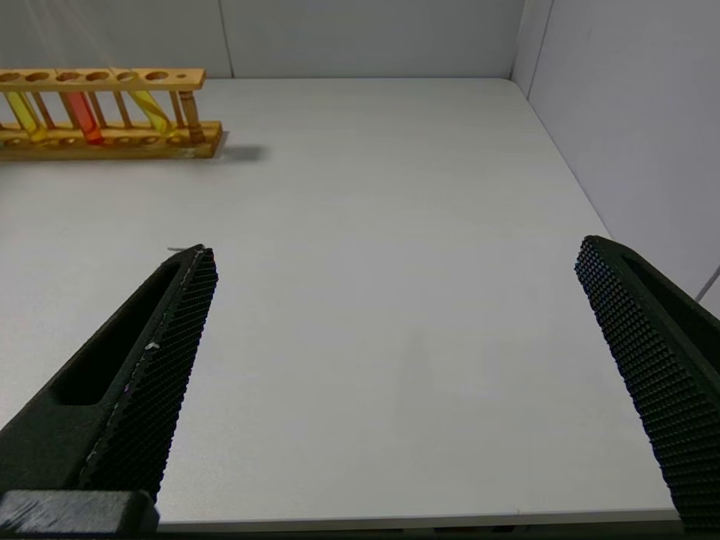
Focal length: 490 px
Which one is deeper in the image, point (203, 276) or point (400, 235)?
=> Point (400, 235) is farther.
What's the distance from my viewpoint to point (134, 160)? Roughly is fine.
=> 558 mm from the camera.
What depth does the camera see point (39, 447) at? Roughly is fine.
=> About 63 mm.
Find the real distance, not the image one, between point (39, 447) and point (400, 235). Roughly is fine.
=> My estimate is 422 mm.
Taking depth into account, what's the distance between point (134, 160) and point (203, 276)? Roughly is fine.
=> I'd say 513 mm.
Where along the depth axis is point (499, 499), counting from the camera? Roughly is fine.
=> Somewhere near 274 mm.
